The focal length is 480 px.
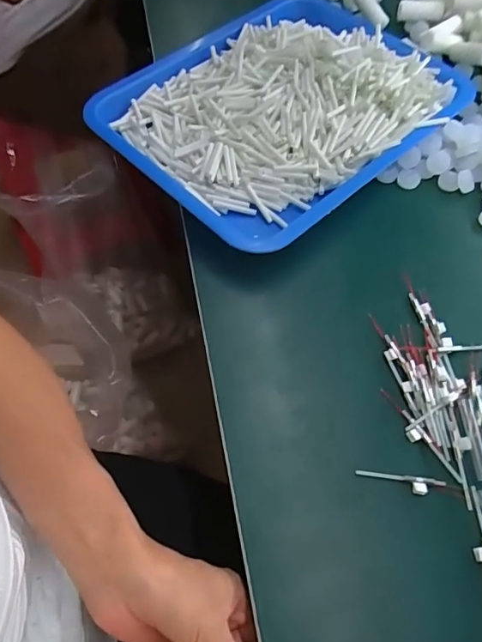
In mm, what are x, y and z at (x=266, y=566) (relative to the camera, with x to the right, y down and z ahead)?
(17, 164, 312)

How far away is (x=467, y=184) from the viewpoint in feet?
1.54

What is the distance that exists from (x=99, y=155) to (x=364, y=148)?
63.3 cm

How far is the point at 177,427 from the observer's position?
3.321ft

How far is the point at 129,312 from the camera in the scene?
108.1cm

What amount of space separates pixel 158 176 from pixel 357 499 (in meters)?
0.31

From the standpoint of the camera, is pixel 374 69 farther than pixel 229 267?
Yes

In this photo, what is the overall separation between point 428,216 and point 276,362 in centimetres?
21.7

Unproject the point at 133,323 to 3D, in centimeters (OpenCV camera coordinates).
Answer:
(-24.5, 0.6, 107.0)

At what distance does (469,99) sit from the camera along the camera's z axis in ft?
1.63

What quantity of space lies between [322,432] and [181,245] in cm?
88.2

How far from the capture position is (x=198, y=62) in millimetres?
531

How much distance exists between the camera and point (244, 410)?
1.131 ft

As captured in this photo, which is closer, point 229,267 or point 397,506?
point 397,506

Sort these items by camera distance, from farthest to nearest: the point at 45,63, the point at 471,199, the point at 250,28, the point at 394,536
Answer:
the point at 45,63
the point at 250,28
the point at 471,199
the point at 394,536

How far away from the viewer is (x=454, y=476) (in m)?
0.33

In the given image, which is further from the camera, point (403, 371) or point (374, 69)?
point (374, 69)

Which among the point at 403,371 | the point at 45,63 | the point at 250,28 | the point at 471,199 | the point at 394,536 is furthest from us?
the point at 45,63

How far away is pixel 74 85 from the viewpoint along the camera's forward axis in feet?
2.75

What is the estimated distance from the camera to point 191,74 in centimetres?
51.4

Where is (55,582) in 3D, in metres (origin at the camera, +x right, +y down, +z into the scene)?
(-0.129, 0.182, 0.320)

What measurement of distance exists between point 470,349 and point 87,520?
0.31m

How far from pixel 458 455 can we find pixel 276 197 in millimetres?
265
